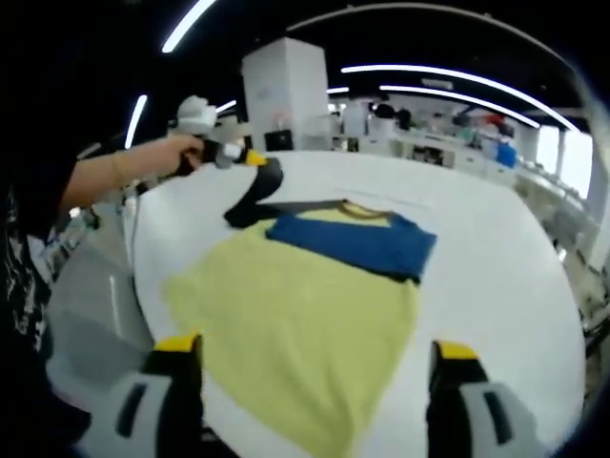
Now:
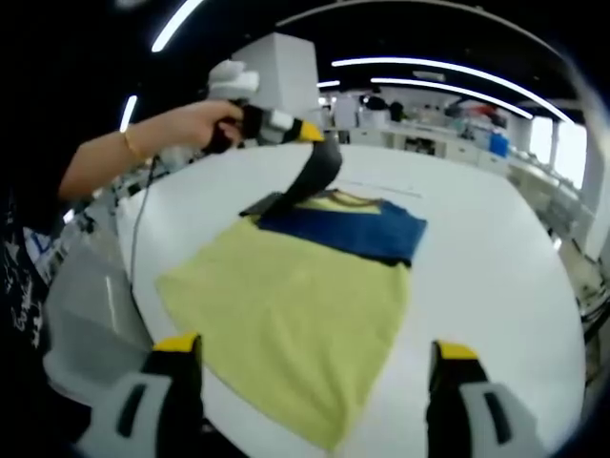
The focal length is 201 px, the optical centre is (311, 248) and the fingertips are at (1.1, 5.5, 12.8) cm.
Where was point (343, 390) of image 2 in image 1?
[348, 405]
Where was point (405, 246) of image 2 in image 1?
[414, 262]
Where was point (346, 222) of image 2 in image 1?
[355, 235]
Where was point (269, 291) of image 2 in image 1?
[275, 302]
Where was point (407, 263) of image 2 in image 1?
[416, 280]
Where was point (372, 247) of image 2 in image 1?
[380, 262]
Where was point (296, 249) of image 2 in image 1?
[304, 261]
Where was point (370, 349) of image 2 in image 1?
[376, 363]
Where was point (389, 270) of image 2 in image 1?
[397, 286]
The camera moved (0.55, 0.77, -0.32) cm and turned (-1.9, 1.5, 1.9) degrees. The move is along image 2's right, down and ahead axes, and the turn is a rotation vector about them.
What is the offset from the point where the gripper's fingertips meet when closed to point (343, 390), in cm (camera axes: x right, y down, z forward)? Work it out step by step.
Same point in image 1: (348, 405)
Lens distortion: too large to triangulate
Estimated depth ≈ 14.9 cm
Right of the camera ≈ 2.8 cm
Down from the camera ≈ 13.0 cm
Offset = (right, down, depth) − fingertips = (2.8, 13.0, 14.9) − (1.1, 5.5, 12.8) = (1.7, 7.5, 2.1) cm
If I closed now, would that point be between the fingertips? no
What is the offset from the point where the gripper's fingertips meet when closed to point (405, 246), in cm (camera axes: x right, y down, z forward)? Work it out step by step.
Same point in image 1: (414, 262)
Lens distortion: small
With the camera's turn undone = (414, 262) rotated by (1.9, -1.5, -1.9) degrees = (408, 252)
Shift in y = 252 − 246 = 6 px, too small to triangulate
Estimated depth ≈ 28.8 cm
Right of the camera ≈ 14.5 cm
Down from the camera ≈ -0.2 cm
Offset = (right, down, depth) − fingertips = (14.5, -0.2, 28.8) − (1.1, 5.5, 12.8) = (13.4, -5.7, 16.0) cm
If I closed now, would that point be between the fingertips? no
